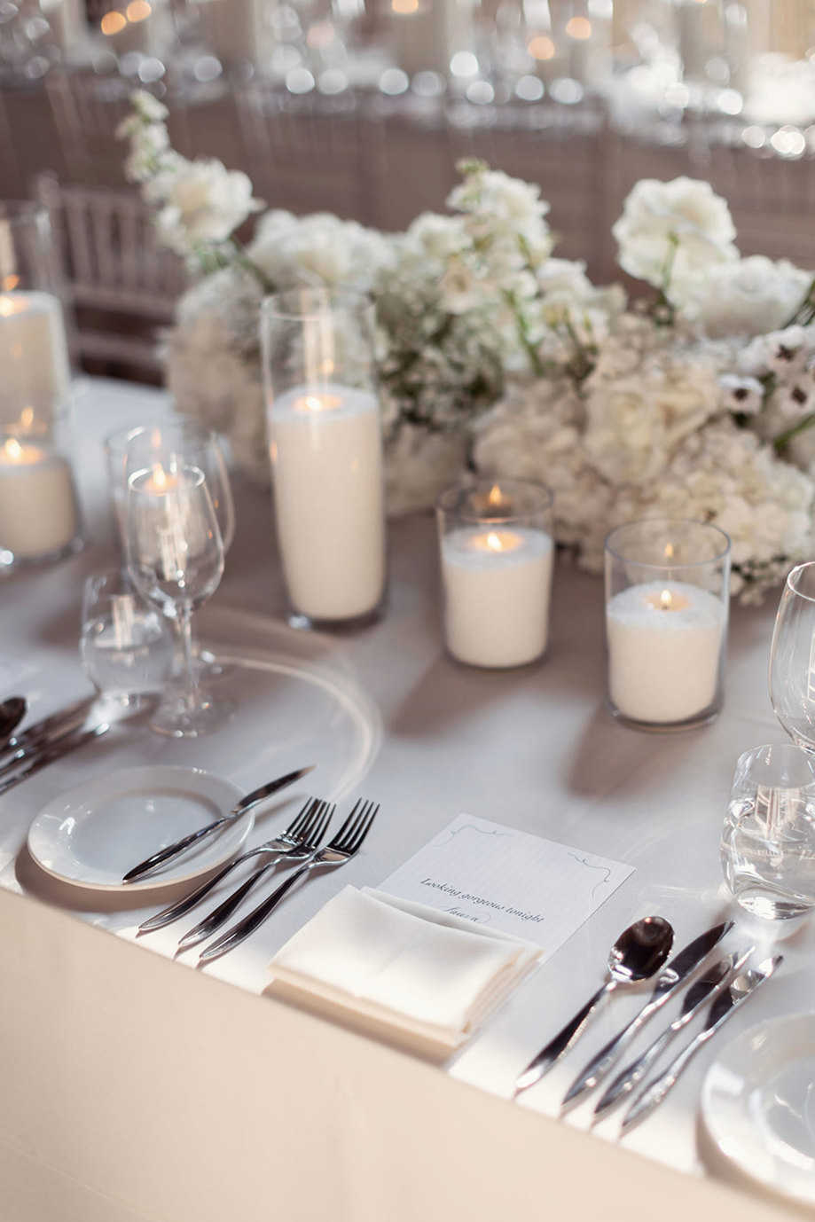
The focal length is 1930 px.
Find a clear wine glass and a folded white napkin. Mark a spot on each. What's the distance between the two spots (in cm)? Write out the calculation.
Clear wine glass: pixel (177, 579), depth: about 135.0 cm
Folded white napkin: pixel (401, 966), depth: about 110.1 cm
Offset across the image: about 27.4 cm
Depth offset = 135.0 - 110.1 = 24.9 cm
Distance = sqrt(offset across the image^2 + depth offset^2) = sqrt(27.4^2 + 24.9^2) = 37.0 cm
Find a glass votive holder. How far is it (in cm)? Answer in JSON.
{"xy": [326, 455], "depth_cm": 145.1}
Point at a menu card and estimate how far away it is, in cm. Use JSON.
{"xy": [508, 881], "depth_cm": 118.8}
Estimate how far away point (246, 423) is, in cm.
170.3
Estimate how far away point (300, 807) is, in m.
1.27
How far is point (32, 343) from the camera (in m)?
1.80
